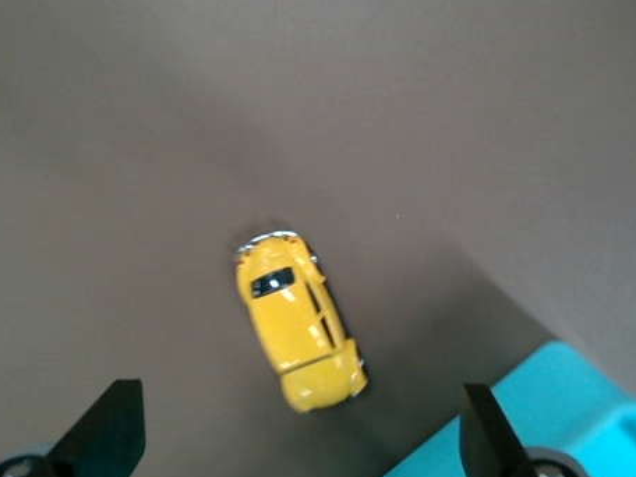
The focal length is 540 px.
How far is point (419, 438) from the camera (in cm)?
33.5
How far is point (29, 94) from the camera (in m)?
0.319
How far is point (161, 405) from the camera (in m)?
0.339
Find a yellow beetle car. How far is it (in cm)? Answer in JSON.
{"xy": [315, 360], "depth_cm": 30.1}
